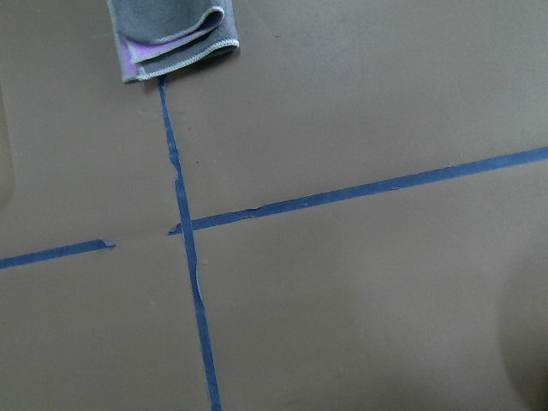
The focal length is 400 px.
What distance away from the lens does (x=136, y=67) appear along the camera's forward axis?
1.243ft

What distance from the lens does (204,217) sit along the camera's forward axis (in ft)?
1.216

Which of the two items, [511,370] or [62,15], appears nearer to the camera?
[511,370]

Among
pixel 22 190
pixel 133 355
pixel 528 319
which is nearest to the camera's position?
pixel 528 319

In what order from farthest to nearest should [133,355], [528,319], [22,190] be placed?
[22,190]
[133,355]
[528,319]

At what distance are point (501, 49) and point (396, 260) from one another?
20.0 cm

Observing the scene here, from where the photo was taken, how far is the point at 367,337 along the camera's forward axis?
1.119ft

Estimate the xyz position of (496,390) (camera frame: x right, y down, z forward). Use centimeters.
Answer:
(18.1, 15.2, 32.2)

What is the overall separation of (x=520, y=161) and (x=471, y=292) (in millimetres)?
116

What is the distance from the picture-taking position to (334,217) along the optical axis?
1.150 ft

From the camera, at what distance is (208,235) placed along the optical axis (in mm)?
369

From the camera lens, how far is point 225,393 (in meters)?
0.359

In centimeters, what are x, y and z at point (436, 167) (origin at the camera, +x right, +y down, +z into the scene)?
(13.8, -3.2, 33.9)

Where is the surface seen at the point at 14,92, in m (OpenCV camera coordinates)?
(-0.273, -0.116, 0.412)

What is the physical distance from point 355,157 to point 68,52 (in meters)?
0.308

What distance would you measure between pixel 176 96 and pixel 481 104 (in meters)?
0.274

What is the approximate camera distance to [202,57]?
0.371 meters

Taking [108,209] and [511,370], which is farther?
[108,209]

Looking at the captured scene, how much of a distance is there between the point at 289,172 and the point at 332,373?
18.1cm

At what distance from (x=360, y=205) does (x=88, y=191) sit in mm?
263

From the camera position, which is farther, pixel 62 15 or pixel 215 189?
pixel 62 15

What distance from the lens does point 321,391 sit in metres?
0.345

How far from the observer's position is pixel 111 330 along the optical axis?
0.381 meters
